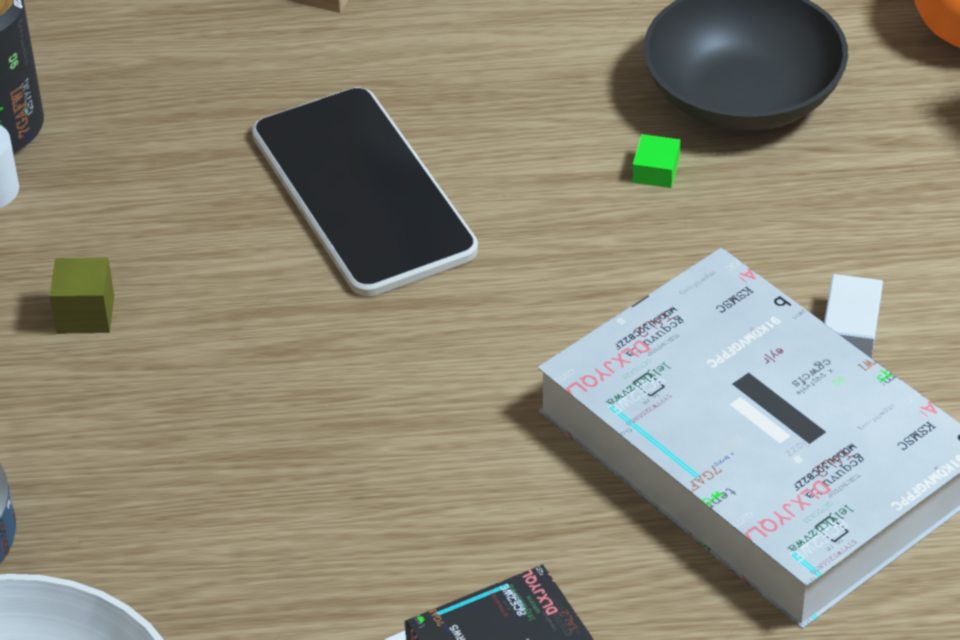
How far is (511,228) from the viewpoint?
59.27 inches

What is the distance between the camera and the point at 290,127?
155.4 cm

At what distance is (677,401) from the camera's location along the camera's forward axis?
4.497ft

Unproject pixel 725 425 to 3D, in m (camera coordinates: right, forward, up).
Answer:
(0.119, 1.359, -0.051)

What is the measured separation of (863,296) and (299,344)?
29.1cm

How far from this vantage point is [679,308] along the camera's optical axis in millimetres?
1415

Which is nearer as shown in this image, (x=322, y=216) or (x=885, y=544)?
(x=885, y=544)

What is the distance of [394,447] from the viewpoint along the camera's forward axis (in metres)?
1.397

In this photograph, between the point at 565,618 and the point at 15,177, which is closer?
the point at 565,618

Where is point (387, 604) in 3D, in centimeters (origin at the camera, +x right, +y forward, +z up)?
(-4.4, 132.8, -13.5)

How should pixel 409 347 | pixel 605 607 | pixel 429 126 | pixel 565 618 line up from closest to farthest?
1. pixel 565 618
2. pixel 605 607
3. pixel 409 347
4. pixel 429 126

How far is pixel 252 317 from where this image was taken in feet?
4.800

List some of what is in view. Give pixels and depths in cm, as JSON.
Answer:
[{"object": "block", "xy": [82, 295], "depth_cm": 143.8}]

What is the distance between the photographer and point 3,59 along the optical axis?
1503 millimetres

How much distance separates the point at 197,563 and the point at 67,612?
83mm

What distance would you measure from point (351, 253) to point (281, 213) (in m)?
0.057

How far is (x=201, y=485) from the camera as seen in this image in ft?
4.536

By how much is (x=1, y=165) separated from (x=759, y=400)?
0.435 meters
